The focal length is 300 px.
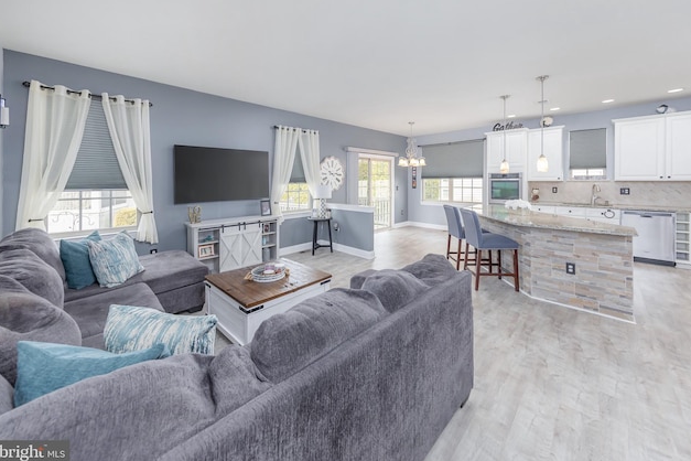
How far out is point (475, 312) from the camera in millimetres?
3190

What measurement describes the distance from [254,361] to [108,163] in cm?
411

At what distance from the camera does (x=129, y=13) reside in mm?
2476

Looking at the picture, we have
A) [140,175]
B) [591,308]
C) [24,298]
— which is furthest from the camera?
[140,175]

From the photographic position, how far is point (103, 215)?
3911mm

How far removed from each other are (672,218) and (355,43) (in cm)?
543

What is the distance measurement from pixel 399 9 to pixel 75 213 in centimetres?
424

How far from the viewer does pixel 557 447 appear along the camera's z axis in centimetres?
158

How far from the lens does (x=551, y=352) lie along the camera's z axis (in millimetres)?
2422

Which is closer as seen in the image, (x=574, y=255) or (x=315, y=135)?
(x=574, y=255)

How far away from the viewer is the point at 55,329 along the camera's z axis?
124 cm

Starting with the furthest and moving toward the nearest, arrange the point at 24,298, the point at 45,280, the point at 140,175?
the point at 140,175, the point at 45,280, the point at 24,298

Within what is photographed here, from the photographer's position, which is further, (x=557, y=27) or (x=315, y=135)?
(x=315, y=135)

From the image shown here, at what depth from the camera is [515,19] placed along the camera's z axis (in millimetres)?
2570

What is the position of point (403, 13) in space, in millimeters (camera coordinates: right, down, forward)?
(477, -1768, 2482)

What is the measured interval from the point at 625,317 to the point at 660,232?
9.69 feet

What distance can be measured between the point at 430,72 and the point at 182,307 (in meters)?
3.89

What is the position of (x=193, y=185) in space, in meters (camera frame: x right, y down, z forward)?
(-2.24, -0.66, 4.48)

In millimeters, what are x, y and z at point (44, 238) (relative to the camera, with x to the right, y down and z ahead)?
(-2502, 69, 2534)

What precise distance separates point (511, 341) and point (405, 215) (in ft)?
21.5

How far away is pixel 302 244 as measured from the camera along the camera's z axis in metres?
6.24

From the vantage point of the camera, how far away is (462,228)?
4379 millimetres

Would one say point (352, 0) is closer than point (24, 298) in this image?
No
